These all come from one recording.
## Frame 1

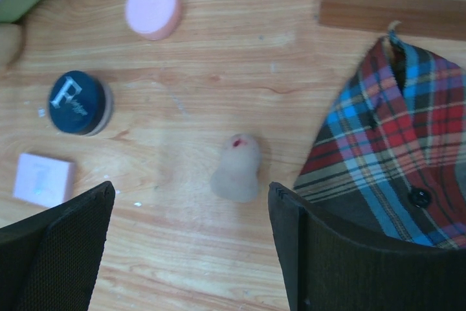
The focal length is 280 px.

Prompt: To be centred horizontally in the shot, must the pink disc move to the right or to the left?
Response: right

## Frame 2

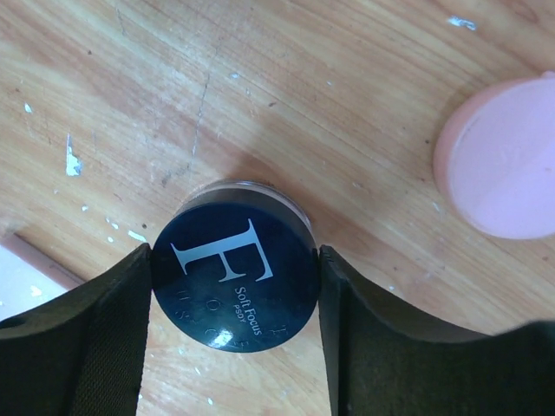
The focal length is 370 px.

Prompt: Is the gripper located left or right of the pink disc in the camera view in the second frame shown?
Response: left

